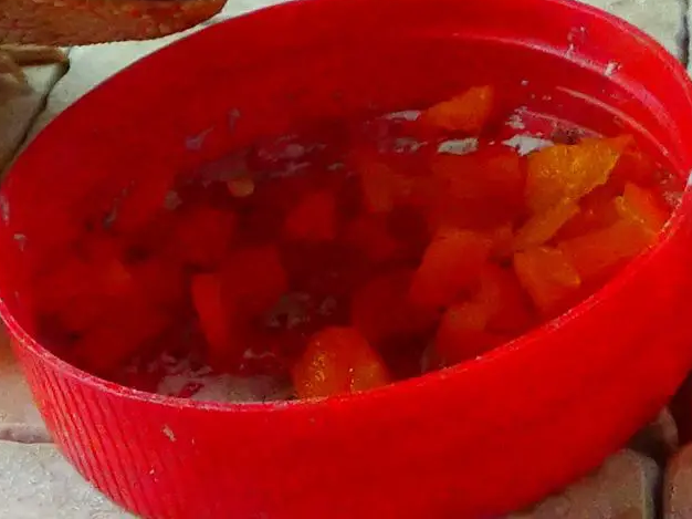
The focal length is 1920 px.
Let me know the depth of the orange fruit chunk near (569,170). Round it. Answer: Close to 7 in.
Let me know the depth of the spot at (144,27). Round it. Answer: Close to 7 in.
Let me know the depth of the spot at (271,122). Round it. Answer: Close to 8 in.
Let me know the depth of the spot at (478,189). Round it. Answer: Close to 8 in.
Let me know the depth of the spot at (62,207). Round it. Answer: Close to 8 in.
